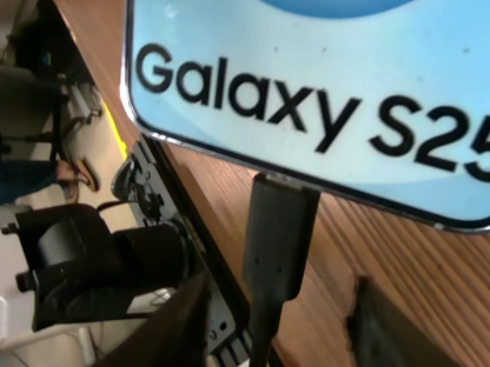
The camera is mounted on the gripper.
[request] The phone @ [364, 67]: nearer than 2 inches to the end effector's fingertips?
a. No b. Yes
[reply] a. No
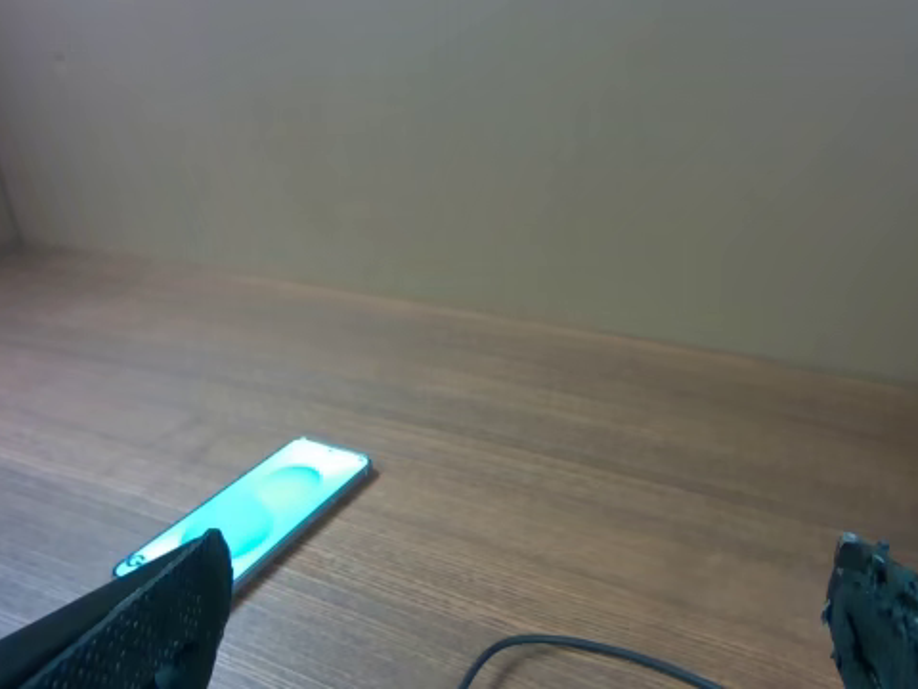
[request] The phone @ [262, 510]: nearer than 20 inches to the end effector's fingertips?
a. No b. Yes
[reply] b. Yes
